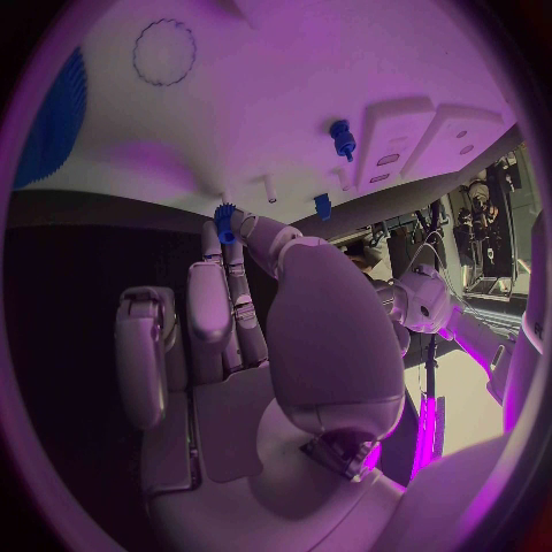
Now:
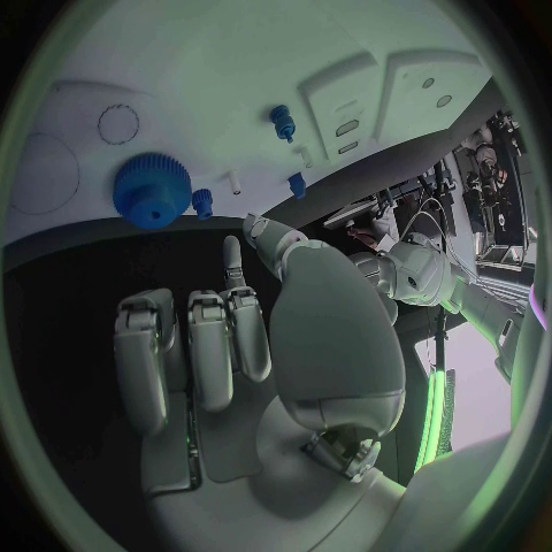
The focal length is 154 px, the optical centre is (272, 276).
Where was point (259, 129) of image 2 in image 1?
[314, 140]
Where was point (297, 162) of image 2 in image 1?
[331, 183]
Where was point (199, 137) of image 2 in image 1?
[255, 121]
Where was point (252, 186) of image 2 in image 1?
[279, 198]
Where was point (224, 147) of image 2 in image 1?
[274, 145]
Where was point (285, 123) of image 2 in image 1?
[347, 140]
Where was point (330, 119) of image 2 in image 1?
[380, 147]
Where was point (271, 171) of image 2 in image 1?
[304, 187]
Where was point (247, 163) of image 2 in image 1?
[287, 171]
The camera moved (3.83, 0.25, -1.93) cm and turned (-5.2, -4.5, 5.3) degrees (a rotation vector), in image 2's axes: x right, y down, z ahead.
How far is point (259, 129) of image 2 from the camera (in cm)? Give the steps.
Match in image 1: (314, 140)
Lens distortion: too large to triangulate
Depth by eye ~ 9.7 cm
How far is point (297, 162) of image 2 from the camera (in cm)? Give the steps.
Match in image 1: (331, 183)
Lens distortion: too large to triangulate
Depth by eye ~ 16.0 cm
